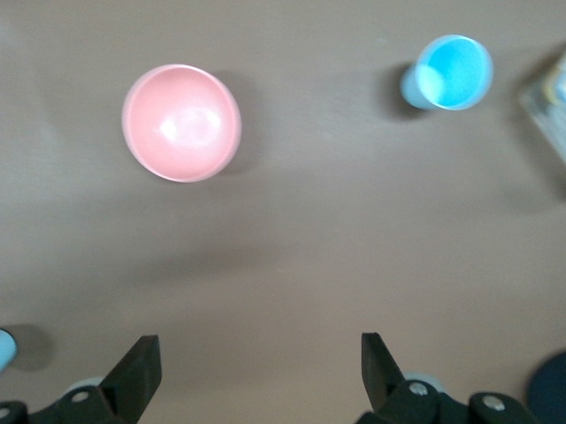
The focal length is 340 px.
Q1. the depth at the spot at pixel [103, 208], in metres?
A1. Roughly 0.472 metres.

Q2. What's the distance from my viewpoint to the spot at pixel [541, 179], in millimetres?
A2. Estimated at 472 millimetres.

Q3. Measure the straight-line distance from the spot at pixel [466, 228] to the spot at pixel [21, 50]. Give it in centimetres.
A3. Best guess: 64.0 centimetres.

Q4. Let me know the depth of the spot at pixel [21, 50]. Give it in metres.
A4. 0.434 metres.

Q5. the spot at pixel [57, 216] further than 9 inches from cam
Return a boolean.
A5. true

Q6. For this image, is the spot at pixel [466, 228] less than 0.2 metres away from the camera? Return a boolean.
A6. false

